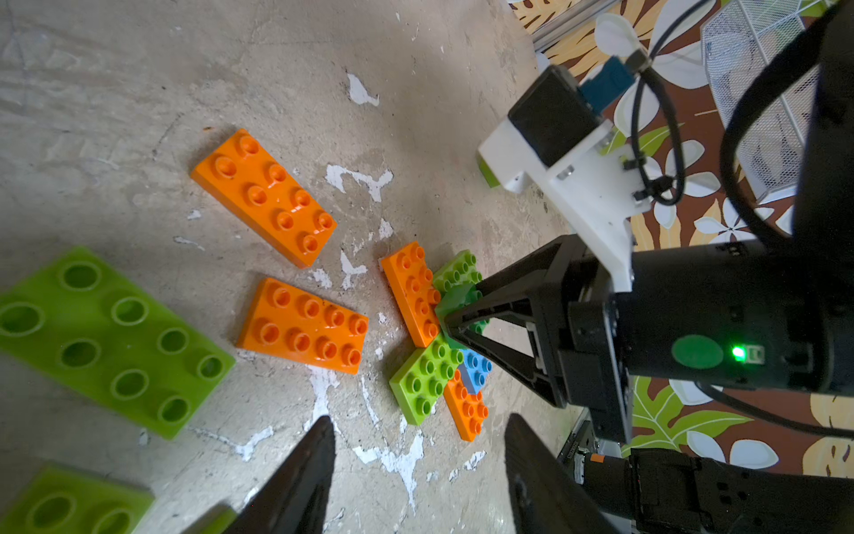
### how far do I still have to push forward to be even with the loose orange brick at <303, 324>
Report lengths in millimeters. Write numbers in words.
fifty-nine millimetres

### How far to go forward till I'm level with the blue brick at <476, 370>? Report lengths in millimeters. Write numbers in words.
one hundred twenty-one millimetres

### Is the blue brick at <476, 370> to the gripper's left or to its right?
right

### Is the pointing axis of your fingers within 30 millimetres of the loose orange brick at <303, 324>?
no

